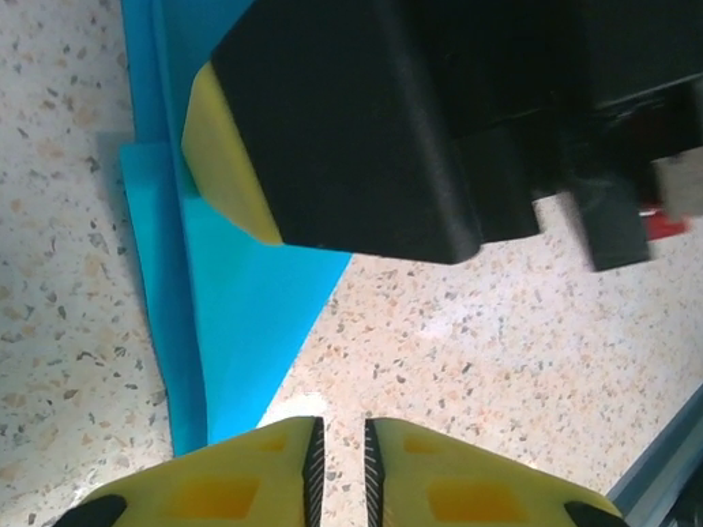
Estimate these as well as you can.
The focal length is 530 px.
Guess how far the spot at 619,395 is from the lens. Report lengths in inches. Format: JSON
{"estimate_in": 10.9}

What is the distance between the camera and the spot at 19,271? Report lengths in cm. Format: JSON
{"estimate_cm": 11.4}

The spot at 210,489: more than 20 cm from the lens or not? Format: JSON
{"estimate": false}

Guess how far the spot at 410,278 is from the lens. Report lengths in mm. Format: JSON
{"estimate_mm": 188}

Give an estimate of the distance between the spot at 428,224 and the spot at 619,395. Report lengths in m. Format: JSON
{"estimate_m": 0.239}

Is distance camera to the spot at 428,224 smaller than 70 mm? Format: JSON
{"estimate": false}

